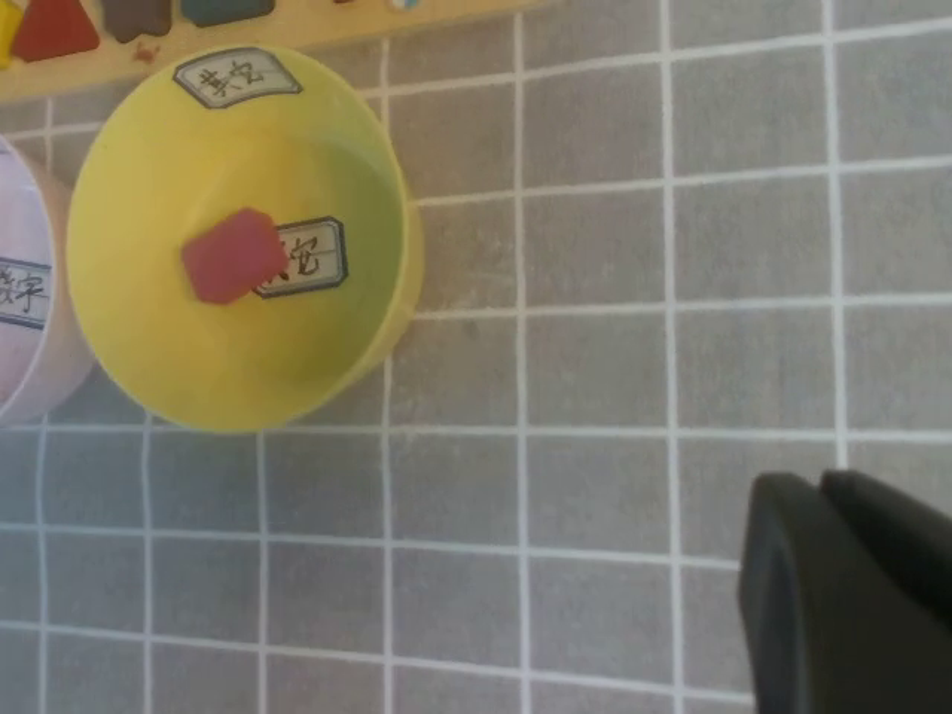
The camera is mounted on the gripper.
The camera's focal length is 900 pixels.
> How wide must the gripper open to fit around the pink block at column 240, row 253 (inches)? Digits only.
1.4
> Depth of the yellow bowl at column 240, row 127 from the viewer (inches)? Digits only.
12.6
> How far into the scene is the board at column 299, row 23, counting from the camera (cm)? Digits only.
32.3
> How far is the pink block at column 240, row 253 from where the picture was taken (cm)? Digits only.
31.6
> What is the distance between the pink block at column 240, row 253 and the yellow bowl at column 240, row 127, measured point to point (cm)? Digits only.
4.5
